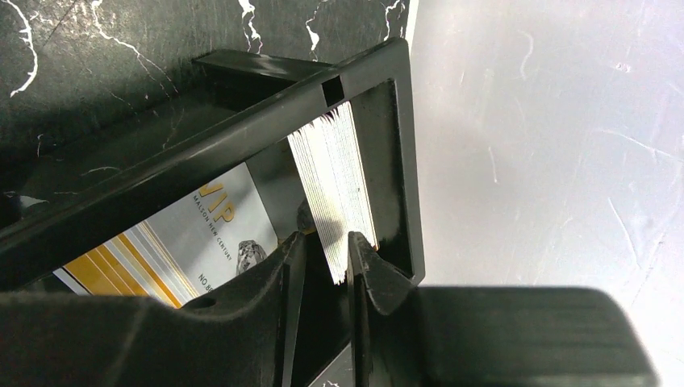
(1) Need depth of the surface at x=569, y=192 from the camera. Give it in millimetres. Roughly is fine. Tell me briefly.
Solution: About 213 millimetres.
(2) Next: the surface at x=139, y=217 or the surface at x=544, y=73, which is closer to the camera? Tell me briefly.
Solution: The surface at x=139, y=217 is closer.
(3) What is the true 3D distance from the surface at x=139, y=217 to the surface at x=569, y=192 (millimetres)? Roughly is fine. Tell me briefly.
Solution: About 230 millimetres, straight-line.
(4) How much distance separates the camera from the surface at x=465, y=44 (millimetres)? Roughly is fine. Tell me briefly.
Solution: Looks like 244 millimetres.
